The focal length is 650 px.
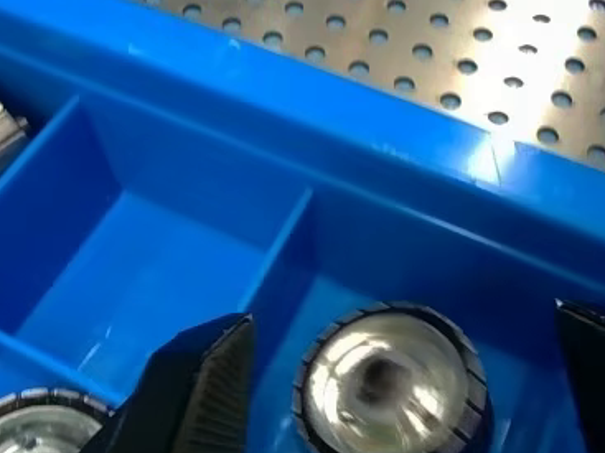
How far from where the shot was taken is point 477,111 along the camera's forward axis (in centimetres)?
21.2

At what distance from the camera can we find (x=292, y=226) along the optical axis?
130 millimetres

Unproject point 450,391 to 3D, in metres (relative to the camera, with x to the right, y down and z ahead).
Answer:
(0.030, 0.033, 0.128)

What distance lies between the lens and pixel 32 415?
0.444 feet

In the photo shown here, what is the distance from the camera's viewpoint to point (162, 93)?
13.2 centimetres

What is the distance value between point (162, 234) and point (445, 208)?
90mm

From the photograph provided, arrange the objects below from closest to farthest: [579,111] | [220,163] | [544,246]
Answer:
[544,246], [220,163], [579,111]

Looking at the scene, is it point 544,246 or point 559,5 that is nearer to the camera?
point 544,246

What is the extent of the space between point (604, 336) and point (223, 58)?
0.271 feet

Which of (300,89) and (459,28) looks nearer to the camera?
(300,89)

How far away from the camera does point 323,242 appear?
146mm

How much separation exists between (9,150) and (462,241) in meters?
0.11

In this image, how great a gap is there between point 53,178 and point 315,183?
6.7 centimetres

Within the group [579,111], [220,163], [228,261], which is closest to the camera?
[220,163]

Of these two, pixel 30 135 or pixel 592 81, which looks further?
pixel 592 81

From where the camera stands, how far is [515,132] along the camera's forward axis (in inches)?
8.19

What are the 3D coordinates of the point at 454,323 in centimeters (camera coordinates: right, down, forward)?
(3.2, 2.0, 13.4)

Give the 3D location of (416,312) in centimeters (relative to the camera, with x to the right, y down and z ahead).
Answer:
(2.4, 1.8, 13.6)

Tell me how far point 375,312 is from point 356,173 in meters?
0.03

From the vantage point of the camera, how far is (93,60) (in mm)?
135

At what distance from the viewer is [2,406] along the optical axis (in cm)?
13.6

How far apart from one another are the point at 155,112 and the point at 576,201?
0.09m

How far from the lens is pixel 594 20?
0.755ft
